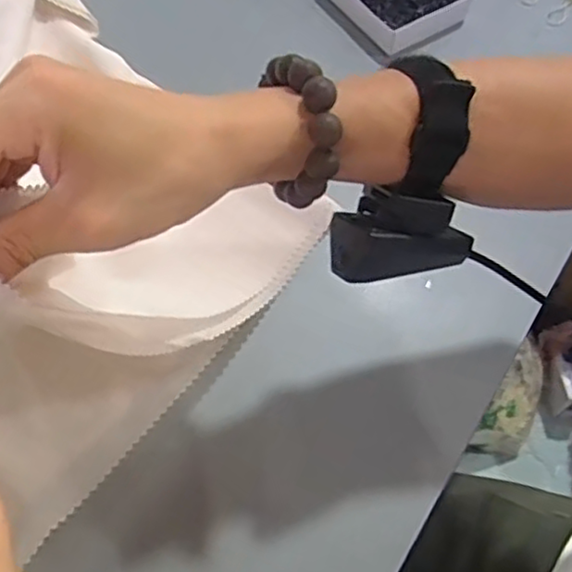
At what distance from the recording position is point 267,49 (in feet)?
2.21

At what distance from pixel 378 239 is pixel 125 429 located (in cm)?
22.7

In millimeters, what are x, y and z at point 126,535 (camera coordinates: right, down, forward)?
(-98, 151, 419)

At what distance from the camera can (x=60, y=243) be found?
0.27 meters

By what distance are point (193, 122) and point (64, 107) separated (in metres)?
0.05

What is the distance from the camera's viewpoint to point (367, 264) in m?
0.33

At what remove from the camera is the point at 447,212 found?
32.8cm

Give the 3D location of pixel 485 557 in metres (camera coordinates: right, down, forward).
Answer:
(0.152, 0.207, 0.533)

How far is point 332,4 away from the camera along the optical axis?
645mm

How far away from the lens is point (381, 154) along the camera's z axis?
307mm

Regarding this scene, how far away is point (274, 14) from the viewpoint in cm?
66.1

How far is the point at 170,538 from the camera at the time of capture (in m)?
0.42

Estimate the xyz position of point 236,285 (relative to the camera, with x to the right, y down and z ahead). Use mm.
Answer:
(-36, -1, 493)

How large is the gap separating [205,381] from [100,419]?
0.07m

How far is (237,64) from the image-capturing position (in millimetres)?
689
